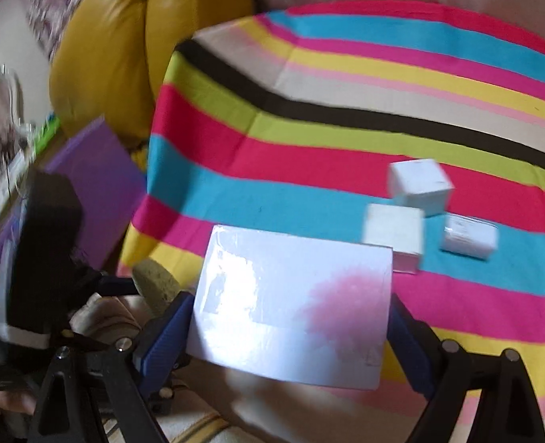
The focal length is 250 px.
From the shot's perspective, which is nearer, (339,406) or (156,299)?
(339,406)

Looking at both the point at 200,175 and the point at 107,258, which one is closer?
the point at 107,258

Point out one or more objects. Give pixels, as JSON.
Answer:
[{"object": "green sponge", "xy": [157, 284]}]

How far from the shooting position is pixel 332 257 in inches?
4.00

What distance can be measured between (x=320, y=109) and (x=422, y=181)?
0.655 feet

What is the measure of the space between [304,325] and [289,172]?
205 millimetres

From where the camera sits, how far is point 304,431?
125 millimetres

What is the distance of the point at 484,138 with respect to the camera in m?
0.21

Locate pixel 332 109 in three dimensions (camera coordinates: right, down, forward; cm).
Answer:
(8.2, -15.7, 30.9)

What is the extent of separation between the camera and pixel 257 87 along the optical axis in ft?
1.07

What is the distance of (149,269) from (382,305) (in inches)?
5.99

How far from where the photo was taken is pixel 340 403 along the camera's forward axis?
131 mm

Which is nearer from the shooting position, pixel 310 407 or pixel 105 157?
pixel 310 407

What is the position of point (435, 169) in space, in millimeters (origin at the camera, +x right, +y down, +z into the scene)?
(137, -45, 172)

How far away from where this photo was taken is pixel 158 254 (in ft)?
0.86

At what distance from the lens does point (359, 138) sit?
26.9 cm

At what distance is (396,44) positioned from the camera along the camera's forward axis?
304 mm

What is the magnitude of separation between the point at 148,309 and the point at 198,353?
0.17 m
